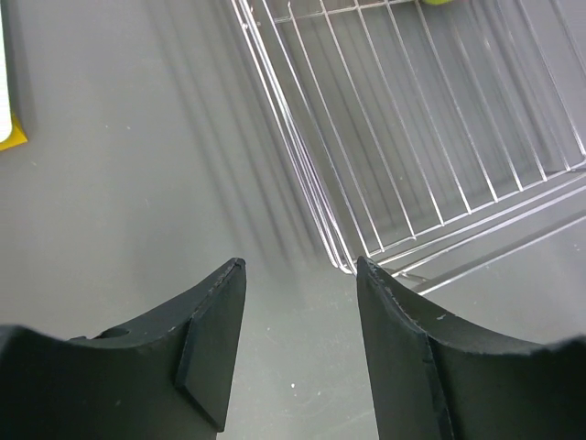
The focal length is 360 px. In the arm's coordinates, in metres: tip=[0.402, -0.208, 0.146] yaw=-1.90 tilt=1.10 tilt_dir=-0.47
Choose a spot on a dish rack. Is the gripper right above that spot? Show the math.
Dish rack: pixel (430, 123)
Spot straight below the gripper: (257, 280)
Error right in the picture ≈ 0.153 m
Error up in the picture ≈ 0.144 m
Picture right, in the arm's axes = (cos(yaw), sin(yaw)) = (cos(-1.90), sin(-1.90)) = (-0.323, -0.946)
Picture up, in the arm's axes = (-sin(yaw), cos(yaw)) = (0.946, -0.323)
Move = error right × picture right + error up × picture up = 0.153 × (-0.323, -0.946) + 0.144 × (0.946, -0.323) = (0.087, -0.191) m
Goal = tip + move = (0.402, -0.208) + (0.087, -0.191) = (0.489, -0.399) m
Distance to move = √(0.087² + (-0.191)²) = 0.210 m
Lined up (within 0.02 m)? 0.210 ≥ 0.02, so no
